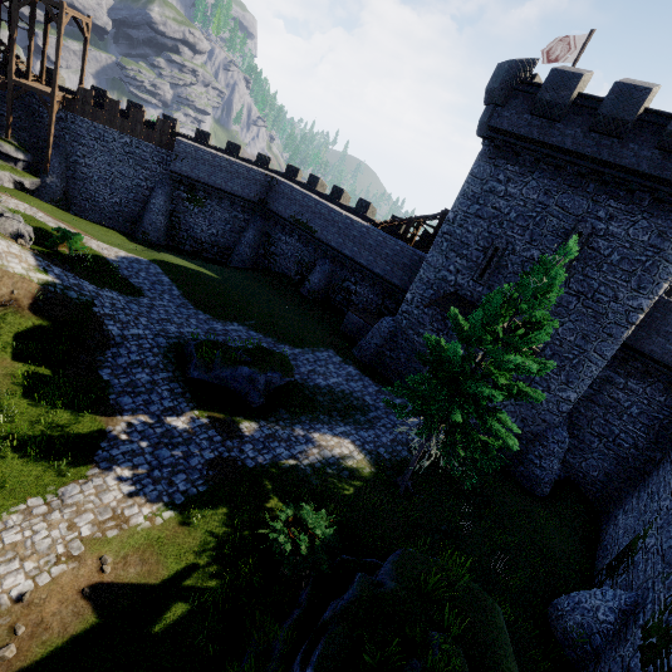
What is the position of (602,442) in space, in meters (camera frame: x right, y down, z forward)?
(13.49, 5.39, 21.49)

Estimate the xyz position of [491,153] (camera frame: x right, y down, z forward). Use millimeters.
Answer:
(7590, -8985, 19870)

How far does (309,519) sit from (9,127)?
120ft

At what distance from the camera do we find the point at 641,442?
20.5 meters

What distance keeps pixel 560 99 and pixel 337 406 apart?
16705mm

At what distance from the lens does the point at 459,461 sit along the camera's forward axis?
1435 centimetres

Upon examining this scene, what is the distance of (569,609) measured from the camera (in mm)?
13754

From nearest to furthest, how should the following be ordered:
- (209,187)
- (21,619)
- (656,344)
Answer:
1. (21,619)
2. (656,344)
3. (209,187)

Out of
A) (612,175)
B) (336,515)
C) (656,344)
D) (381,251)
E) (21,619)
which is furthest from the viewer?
(381,251)

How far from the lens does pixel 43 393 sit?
13.0 meters

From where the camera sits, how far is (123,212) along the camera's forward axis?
110ft

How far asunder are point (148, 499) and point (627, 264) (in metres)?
20.2

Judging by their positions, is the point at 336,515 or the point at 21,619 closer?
the point at 21,619

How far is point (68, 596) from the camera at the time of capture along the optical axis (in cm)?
899

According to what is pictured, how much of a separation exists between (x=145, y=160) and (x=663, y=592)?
126 ft

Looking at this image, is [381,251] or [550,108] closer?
[550,108]

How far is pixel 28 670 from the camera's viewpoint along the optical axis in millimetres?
7746

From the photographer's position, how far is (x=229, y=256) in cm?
3614

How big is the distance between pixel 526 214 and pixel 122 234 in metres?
29.9

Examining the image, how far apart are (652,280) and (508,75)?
35.9 ft

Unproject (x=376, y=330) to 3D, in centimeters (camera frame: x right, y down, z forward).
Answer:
(237, -35, 2464)

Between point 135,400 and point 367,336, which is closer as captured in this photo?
point 135,400

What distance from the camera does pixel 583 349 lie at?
18.9 meters
